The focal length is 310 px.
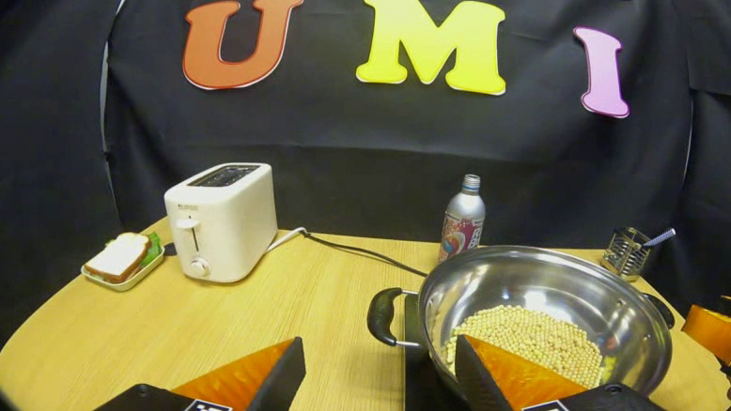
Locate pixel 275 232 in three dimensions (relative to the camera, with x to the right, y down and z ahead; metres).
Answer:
(-0.184, 0.061, 0.592)

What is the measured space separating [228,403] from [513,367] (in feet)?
0.370

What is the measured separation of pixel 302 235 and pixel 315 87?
380 millimetres

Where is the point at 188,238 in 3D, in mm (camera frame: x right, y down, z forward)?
(-263, 53, 387)

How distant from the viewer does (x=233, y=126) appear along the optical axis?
0.653 meters

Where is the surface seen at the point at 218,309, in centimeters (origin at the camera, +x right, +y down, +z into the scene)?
(-21.3, 16.4, 36.8)

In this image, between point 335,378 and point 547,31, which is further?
point 547,31

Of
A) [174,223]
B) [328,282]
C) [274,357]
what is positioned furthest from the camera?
[328,282]

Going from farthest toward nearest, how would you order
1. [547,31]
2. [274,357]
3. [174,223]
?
[547,31] > [174,223] > [274,357]

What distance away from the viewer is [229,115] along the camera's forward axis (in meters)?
0.645

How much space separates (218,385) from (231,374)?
11 millimetres

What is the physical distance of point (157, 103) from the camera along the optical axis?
61.0 cm

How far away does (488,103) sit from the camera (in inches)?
24.10

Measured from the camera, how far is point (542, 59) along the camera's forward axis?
0.554 meters

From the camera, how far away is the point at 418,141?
0.660 meters

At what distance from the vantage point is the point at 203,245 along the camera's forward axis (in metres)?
0.391

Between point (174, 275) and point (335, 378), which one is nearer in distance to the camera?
point (335, 378)

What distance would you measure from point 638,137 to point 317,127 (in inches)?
34.69

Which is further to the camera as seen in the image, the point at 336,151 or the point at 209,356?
the point at 336,151

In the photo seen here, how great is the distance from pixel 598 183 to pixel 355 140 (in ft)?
2.136

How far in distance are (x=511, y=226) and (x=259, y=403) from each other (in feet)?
2.368

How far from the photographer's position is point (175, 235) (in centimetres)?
38.9

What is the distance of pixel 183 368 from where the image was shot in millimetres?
250
